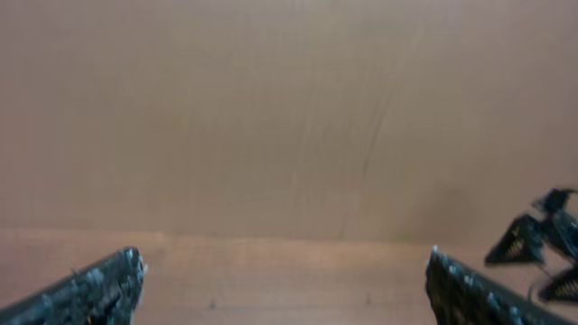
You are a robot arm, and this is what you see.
- Say whether point <463, 235> sits closer to the lens than point <246, 83> does.
- nope
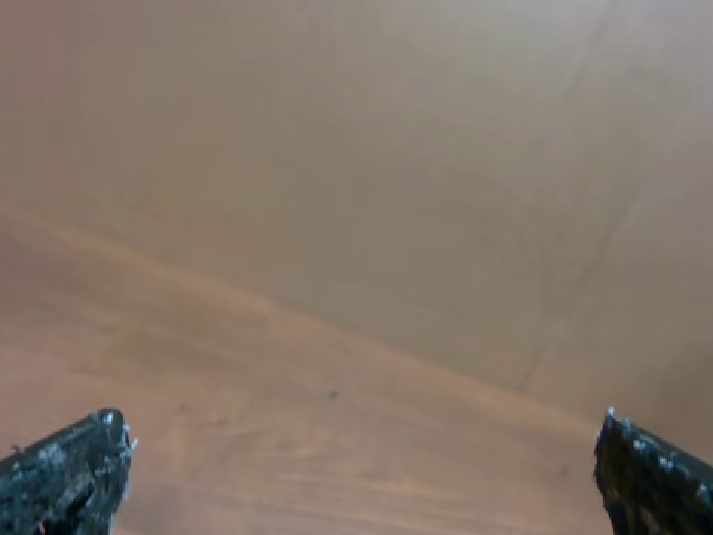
- Say whether point <535, 330> sits closer to the lens than point <132, 302> does.
- nope
